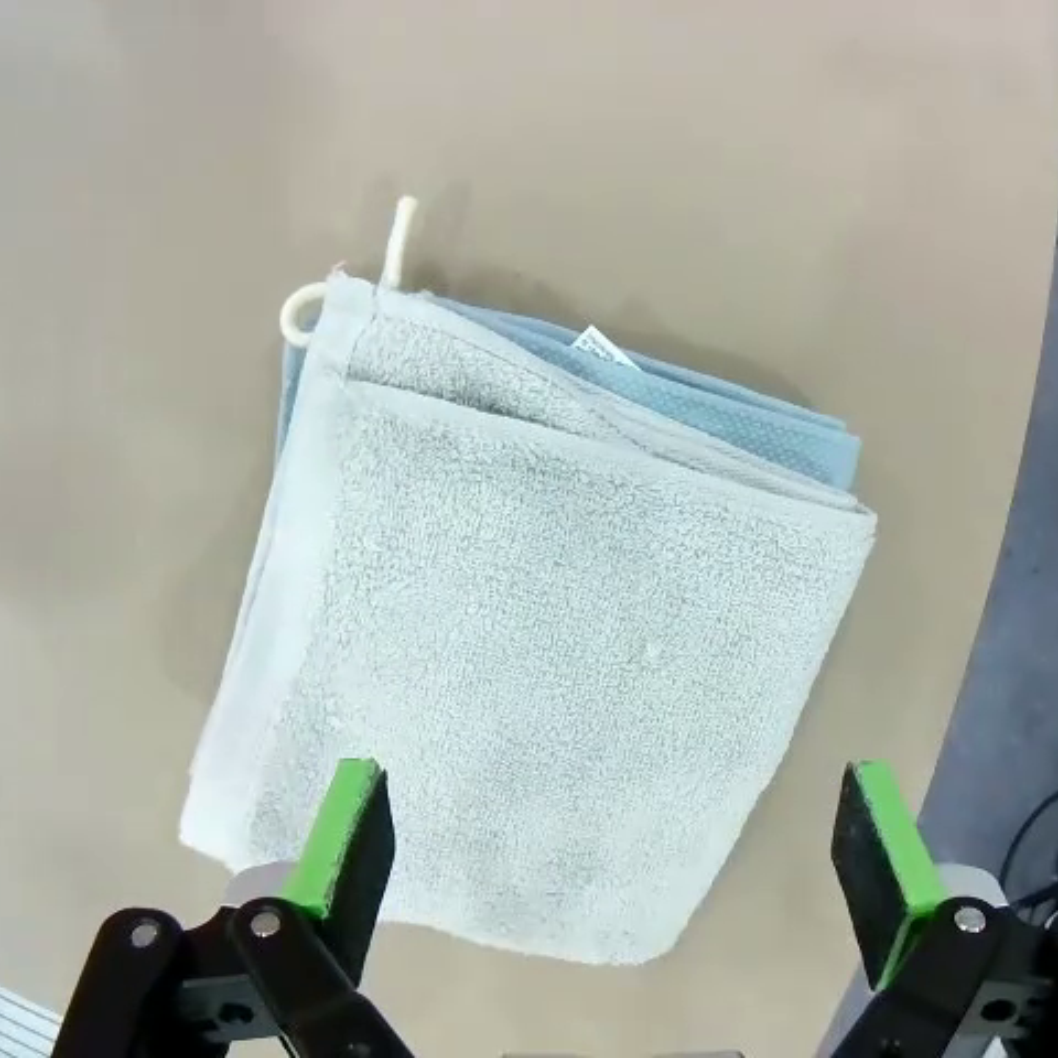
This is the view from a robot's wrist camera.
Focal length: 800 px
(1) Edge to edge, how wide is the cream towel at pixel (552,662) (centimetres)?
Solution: around 17.5 centimetres
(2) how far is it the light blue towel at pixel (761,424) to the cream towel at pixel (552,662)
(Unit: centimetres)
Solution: around 9.3 centimetres
